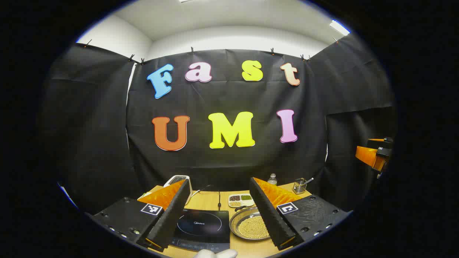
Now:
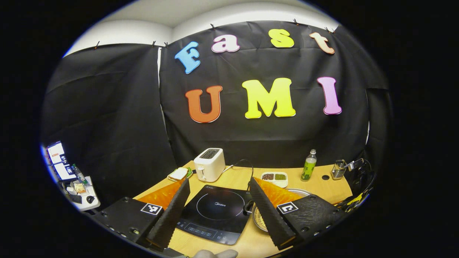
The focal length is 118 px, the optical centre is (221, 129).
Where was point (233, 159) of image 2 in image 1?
[200, 185]
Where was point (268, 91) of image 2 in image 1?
[231, 124]
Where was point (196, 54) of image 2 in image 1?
[169, 79]
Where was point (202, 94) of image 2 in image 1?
[169, 122]
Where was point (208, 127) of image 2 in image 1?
[173, 155]
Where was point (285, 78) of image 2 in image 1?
[247, 111]
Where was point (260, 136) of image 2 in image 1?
[223, 163]
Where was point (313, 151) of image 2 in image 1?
[273, 174]
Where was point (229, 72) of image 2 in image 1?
[198, 103]
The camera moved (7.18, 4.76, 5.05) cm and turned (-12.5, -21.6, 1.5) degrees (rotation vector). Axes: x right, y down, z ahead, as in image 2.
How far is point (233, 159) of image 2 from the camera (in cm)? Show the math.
Same point in image 1: (200, 185)
Lens distortion: too large to triangulate
Depth ≈ 83.9 cm
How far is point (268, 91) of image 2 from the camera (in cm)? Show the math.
Same point in image 1: (231, 124)
Lens distortion: too large to triangulate
Depth ≈ 67.4 cm
